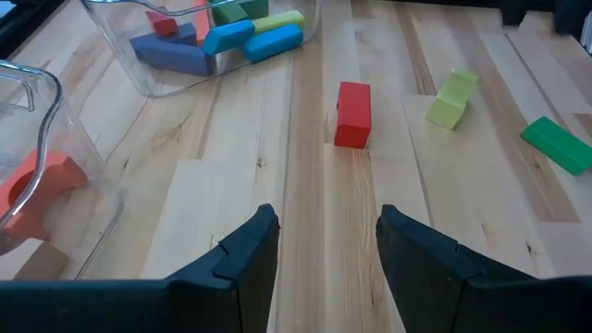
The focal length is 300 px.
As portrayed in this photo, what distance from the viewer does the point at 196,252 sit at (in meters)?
0.223

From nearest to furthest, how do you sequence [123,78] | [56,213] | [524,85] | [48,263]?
[48,263] → [56,213] → [123,78] → [524,85]

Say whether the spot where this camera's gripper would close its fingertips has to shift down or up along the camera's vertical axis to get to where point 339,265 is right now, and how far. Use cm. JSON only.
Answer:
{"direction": "down", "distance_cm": 5.2}

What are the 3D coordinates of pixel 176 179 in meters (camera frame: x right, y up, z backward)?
(-0.106, -0.009, -0.258)

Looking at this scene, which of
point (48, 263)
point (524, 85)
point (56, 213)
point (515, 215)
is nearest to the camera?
point (48, 263)

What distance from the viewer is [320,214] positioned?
0.807ft

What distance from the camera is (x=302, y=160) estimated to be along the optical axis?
0.908 ft

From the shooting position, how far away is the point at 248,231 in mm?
83

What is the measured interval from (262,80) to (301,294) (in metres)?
0.233

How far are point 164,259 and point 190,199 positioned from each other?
52 mm

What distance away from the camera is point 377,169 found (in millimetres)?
275

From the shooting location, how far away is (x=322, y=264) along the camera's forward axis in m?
0.222

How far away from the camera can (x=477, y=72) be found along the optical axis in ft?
1.201

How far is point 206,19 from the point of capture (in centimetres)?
33.8

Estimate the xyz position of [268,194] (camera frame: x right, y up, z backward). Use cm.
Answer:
(-2.5, -2.1, -25.4)

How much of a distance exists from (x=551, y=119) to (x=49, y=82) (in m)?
0.449

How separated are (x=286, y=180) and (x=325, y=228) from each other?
2.14 inches

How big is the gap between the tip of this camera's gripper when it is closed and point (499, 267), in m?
0.057

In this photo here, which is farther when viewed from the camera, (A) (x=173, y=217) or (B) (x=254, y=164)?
(B) (x=254, y=164)

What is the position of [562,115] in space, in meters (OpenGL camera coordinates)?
(0.294, 0.060, -0.330)

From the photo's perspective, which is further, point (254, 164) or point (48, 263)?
point (254, 164)

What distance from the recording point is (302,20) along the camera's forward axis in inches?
15.13

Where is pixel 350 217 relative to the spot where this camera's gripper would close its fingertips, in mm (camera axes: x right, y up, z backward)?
(32, -21, -136)

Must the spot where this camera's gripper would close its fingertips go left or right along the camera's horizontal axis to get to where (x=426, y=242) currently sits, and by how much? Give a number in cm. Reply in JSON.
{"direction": "right", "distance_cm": 2.2}

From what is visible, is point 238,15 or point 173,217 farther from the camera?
point 238,15

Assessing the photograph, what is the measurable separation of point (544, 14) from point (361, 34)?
1.001 ft
